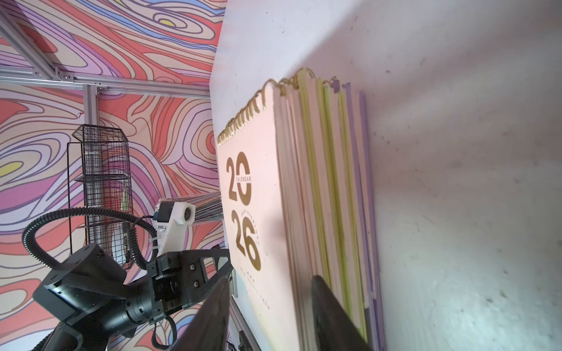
my fingertips and the peach-pink top calendar located at (255, 243), less than 7 centimetres apart?
Answer:
Yes.
